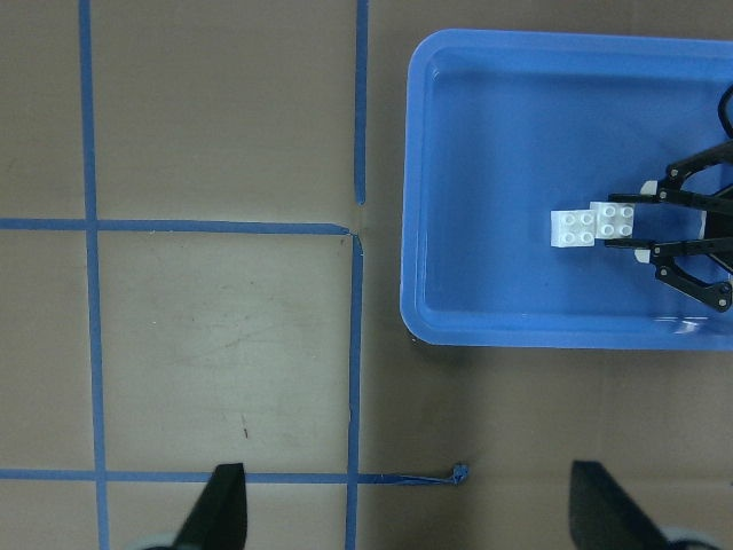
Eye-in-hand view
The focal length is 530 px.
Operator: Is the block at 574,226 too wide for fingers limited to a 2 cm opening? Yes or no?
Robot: yes
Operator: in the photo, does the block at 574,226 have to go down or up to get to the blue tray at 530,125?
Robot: up
